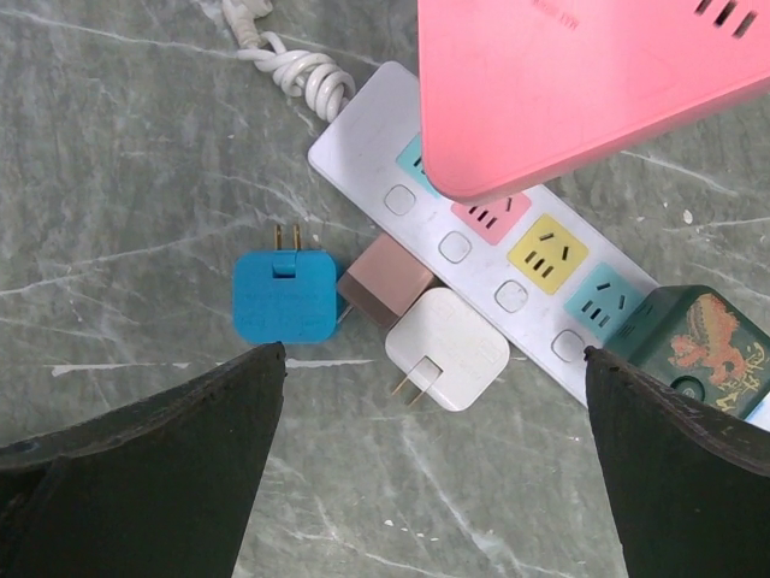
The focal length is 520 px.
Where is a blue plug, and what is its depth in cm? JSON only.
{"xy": [288, 301], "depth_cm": 31.3}
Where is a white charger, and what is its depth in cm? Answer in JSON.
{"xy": [446, 348], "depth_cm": 30.7}
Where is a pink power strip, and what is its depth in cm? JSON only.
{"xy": [560, 78], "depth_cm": 15.4}
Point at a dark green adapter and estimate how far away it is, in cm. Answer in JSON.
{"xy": [687, 337], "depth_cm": 22.8}
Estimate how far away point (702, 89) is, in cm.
14.7
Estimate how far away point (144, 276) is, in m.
0.34
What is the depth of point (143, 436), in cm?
8.2
